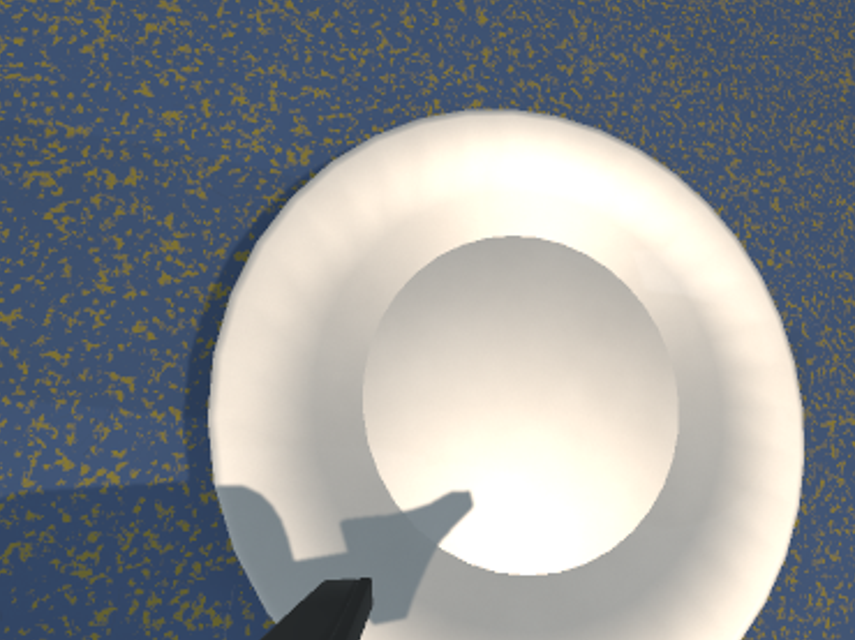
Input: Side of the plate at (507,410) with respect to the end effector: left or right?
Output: That's left.
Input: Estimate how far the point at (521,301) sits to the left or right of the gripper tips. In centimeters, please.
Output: 2.6 centimeters to the left, approximately.
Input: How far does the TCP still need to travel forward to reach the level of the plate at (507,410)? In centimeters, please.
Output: About 14.0 centimeters along the axis.
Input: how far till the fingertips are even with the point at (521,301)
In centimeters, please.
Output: The point at (521,301) is 16.0 centimeters ahead.
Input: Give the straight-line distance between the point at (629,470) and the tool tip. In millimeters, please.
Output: roughly 153 millimeters
